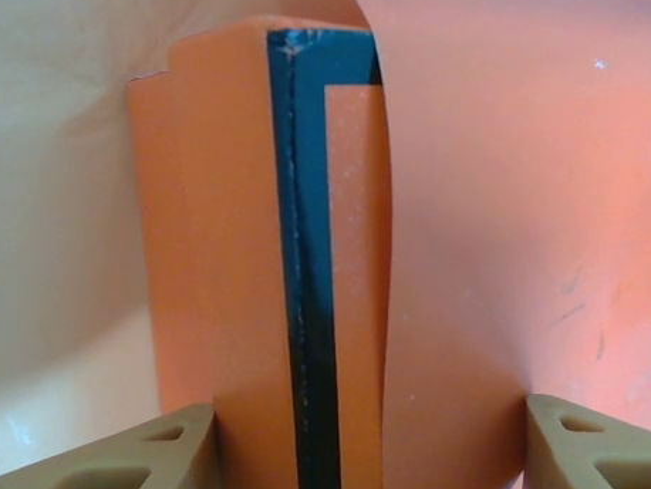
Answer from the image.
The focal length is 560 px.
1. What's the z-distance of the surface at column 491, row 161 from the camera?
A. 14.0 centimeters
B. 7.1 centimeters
B. 7.1 centimeters
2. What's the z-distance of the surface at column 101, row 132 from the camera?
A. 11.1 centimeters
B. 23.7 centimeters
A. 11.1 centimeters
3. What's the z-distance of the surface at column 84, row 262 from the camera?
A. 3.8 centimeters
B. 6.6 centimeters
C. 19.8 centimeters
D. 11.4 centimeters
D. 11.4 centimeters
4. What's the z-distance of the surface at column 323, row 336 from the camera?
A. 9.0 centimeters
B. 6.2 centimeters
B. 6.2 centimeters
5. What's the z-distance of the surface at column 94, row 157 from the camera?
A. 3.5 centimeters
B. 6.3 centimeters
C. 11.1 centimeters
C. 11.1 centimeters
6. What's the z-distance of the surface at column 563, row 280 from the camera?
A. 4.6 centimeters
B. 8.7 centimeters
B. 8.7 centimeters
